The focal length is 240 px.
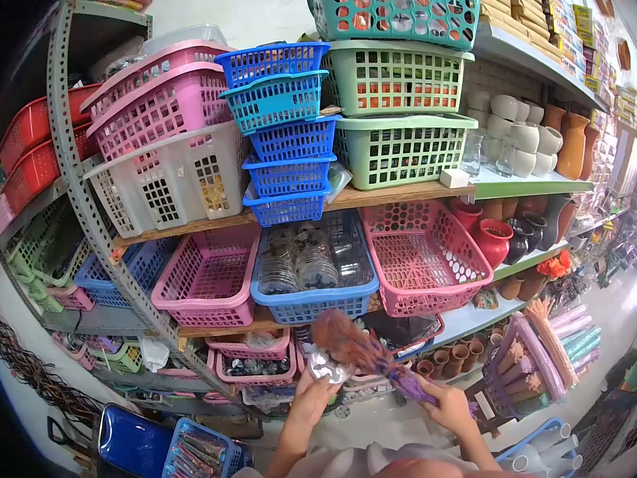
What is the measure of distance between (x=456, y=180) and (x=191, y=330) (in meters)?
0.797

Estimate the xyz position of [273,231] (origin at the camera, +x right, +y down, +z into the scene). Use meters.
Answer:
(-0.146, -0.025, 0.782)

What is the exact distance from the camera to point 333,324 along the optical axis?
1.335 feet

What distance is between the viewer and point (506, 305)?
93.9 cm

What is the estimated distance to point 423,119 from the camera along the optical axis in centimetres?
34.9

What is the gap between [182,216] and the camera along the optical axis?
39.6 centimetres

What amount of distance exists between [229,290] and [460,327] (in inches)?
38.59

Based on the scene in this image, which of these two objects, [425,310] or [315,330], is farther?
[425,310]

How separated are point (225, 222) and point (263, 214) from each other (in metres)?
0.110

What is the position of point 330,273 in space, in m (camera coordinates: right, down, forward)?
(0.027, 0.077, 0.543)

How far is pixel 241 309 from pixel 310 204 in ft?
1.215

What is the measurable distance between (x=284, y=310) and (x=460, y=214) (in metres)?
0.627

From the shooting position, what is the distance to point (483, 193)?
0.564 m

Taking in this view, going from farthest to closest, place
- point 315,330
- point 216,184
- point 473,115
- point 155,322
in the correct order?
point 473,115 > point 155,322 > point 315,330 > point 216,184

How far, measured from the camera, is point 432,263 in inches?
29.81

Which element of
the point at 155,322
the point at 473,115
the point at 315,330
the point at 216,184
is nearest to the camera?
the point at 216,184

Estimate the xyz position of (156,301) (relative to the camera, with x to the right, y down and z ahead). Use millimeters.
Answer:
(-444, 168, 538)

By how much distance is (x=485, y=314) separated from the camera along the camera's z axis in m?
0.935

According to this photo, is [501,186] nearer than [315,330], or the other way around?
[315,330]

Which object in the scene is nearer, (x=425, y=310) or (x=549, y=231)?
(x=425, y=310)

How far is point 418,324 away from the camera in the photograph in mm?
749

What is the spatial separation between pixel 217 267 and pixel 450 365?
130.3cm

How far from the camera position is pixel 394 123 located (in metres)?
0.347
